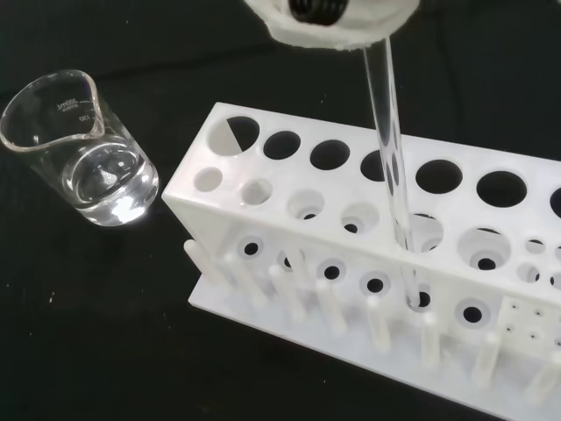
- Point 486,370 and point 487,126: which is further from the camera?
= point 487,126
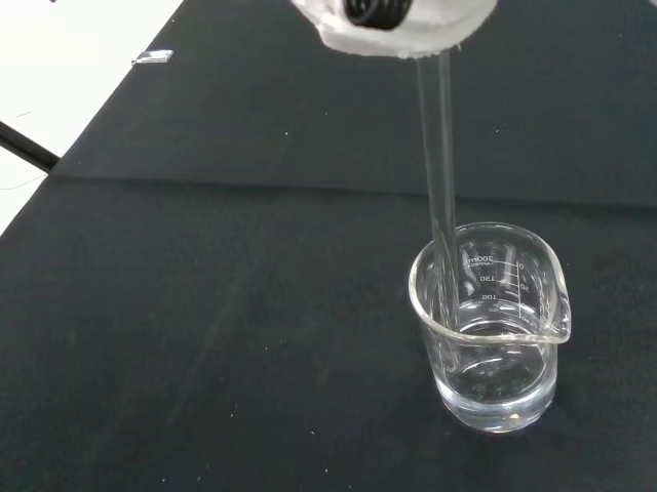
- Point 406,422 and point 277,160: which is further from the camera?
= point 277,160
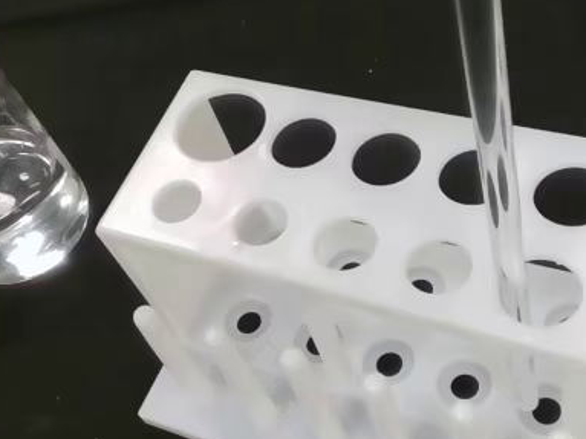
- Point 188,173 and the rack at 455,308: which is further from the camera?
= point 188,173
